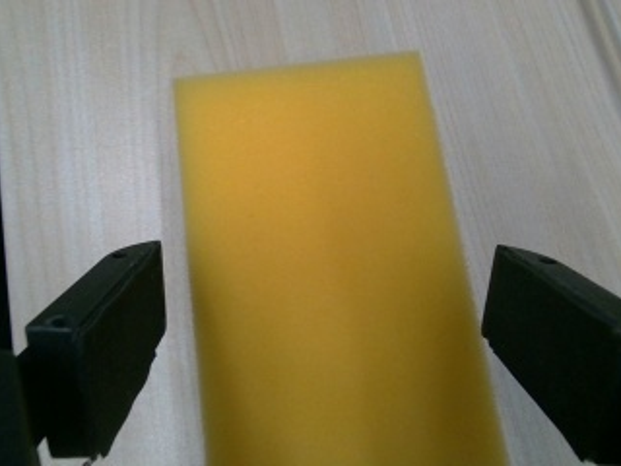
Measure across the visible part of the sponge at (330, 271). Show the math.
True span ≈ 8.5 cm
Edge pixels: (192, 285), (460, 258)
Span in pixels = √((460 - 192)² + (285 - 258)²) = 269 px
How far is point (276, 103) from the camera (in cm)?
14.6
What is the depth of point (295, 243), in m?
0.126
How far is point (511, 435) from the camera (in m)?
0.131
